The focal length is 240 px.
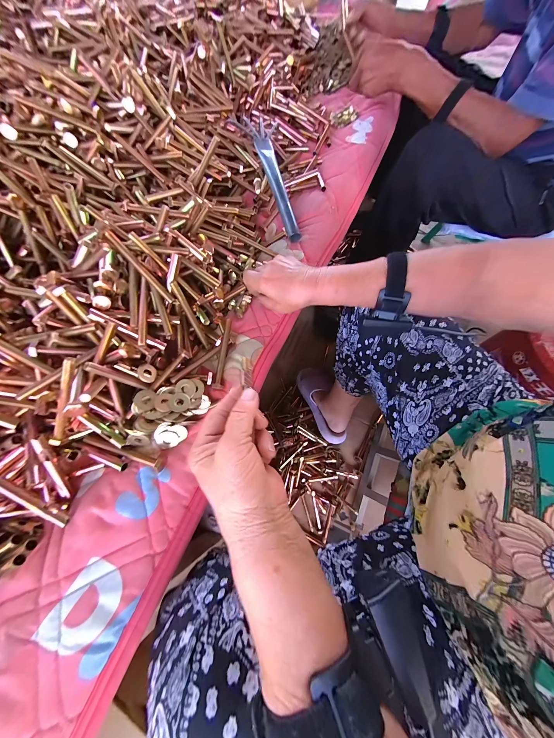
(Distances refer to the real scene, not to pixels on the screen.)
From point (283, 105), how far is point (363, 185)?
0.26 metres

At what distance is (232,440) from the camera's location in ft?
0.57

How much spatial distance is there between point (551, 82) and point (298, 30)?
2.134 ft

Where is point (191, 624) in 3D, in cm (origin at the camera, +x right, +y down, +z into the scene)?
(-7.2, 21.6, 19.9)

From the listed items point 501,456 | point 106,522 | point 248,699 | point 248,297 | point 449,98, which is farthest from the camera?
point 449,98

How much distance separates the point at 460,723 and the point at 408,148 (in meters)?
0.88

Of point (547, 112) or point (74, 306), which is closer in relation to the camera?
point (74, 306)

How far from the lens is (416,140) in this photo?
0.52 meters

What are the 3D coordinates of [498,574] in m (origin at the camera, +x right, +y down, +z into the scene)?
(0.176, 0.163, 0.187)

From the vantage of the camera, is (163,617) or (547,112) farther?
(547,112)

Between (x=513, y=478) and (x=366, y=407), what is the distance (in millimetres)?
534

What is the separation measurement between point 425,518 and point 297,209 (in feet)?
1.73

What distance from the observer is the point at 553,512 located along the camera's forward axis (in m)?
0.18

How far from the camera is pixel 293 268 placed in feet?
1.04

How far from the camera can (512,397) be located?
331 millimetres

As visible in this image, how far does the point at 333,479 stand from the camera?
65.0 cm

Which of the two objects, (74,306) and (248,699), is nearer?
(248,699)

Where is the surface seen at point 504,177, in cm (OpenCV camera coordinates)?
(51.7, -43.7, 53.7)

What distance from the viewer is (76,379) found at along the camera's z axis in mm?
250

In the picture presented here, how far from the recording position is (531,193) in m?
0.55

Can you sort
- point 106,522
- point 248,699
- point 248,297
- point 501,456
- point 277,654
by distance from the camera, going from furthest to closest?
point 248,297, point 106,522, point 501,456, point 248,699, point 277,654

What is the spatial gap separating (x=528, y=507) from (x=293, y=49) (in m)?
1.09

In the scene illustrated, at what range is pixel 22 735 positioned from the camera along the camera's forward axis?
0.19 m
